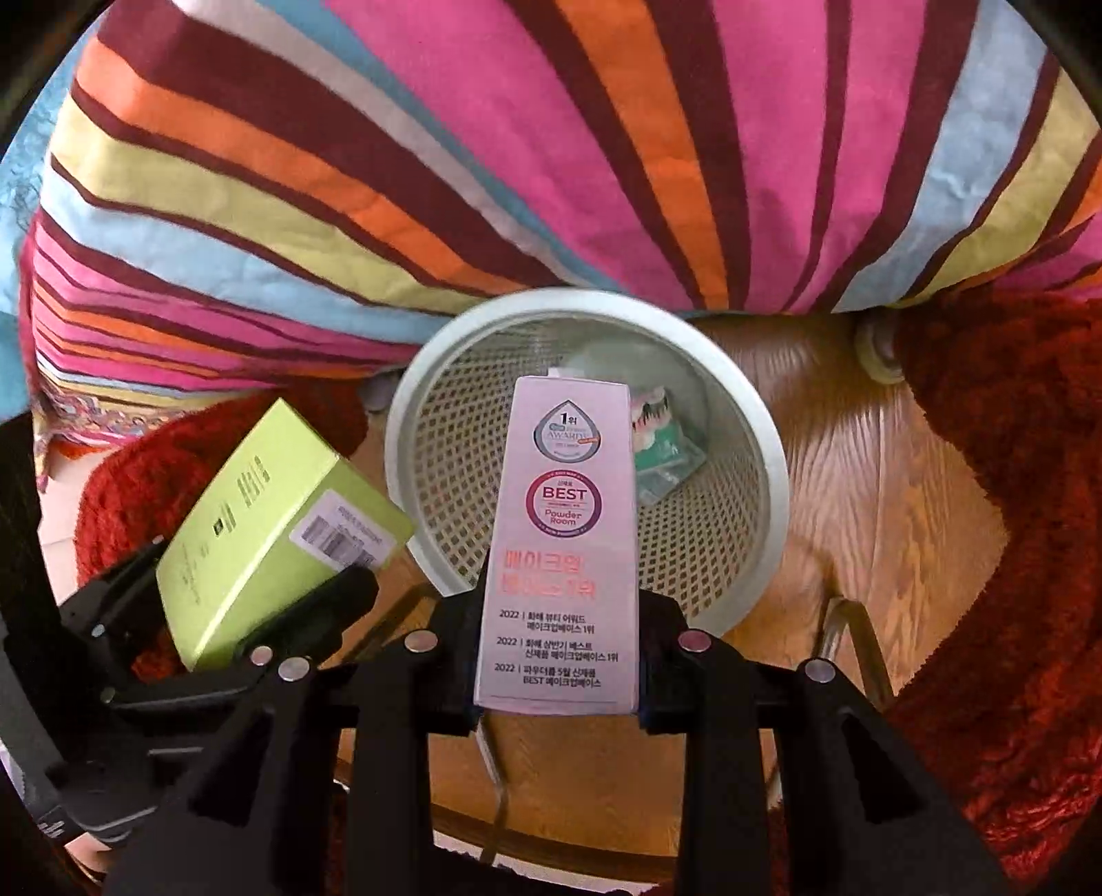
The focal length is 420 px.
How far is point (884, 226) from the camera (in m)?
0.108
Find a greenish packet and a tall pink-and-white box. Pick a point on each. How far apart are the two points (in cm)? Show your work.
Greenish packet: at (662, 449), depth ≈ 39.3 cm
Tall pink-and-white box: at (562, 545), depth ≈ 8.7 cm
Difference across the image ≈ 10.2 cm
Depth difference = 39.3 − 8.7 = 30.6 cm
Straight-line distance = √(difference across the image² + depth difference²) = √(10.2² + 30.6²) = 32.3 cm
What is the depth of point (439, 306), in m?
0.209
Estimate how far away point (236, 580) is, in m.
0.088
